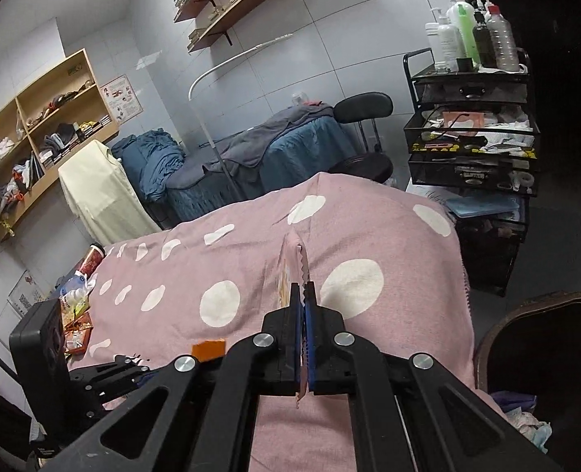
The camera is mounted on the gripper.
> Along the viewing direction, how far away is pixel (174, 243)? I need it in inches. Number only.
23.6
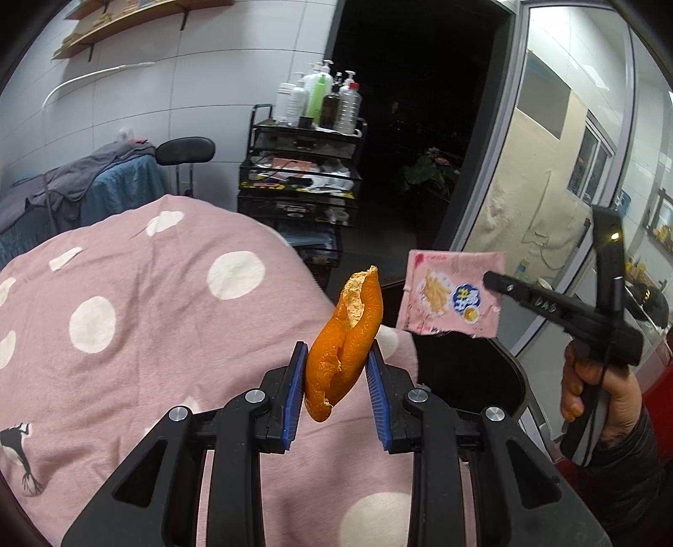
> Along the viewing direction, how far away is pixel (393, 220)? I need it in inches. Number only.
97.8
